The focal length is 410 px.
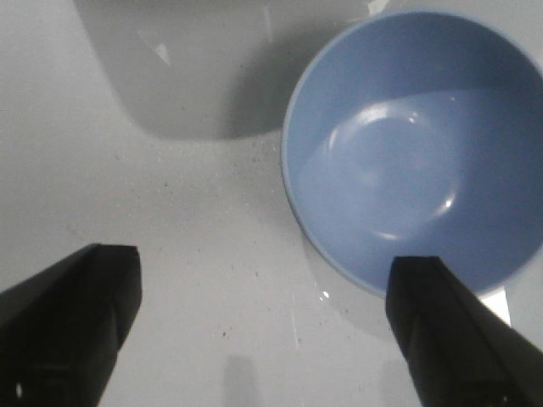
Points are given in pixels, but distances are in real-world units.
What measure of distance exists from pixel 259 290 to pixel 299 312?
0.089 feet

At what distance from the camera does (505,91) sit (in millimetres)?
214

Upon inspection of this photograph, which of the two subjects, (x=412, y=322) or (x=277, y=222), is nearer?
(x=412, y=322)

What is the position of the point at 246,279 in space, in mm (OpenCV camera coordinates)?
(-15, 56, 247)

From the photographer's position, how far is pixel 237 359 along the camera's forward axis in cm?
24.3

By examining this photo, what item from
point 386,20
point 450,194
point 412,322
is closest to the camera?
point 412,322

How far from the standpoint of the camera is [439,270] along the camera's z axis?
9.9cm

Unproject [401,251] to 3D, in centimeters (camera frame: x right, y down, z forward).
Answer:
(7.5, 3.9, 24.3)

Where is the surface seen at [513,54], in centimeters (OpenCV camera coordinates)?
(11.5, -6.2, 20.0)

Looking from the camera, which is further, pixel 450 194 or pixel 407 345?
pixel 450 194

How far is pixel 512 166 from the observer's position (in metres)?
0.216

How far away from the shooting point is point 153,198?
0.250 meters

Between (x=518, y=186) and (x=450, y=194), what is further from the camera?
(x=450, y=194)

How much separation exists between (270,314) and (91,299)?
0.174 meters

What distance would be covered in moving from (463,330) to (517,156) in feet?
0.546

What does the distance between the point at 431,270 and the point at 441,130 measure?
0.563ft

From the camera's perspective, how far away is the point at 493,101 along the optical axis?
8.76 inches

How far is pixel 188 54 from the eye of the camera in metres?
0.257

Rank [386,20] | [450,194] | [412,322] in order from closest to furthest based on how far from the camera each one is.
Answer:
[412,322], [386,20], [450,194]

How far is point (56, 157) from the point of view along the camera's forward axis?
0.251m

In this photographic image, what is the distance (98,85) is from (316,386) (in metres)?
0.221

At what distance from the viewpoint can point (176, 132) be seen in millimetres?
253
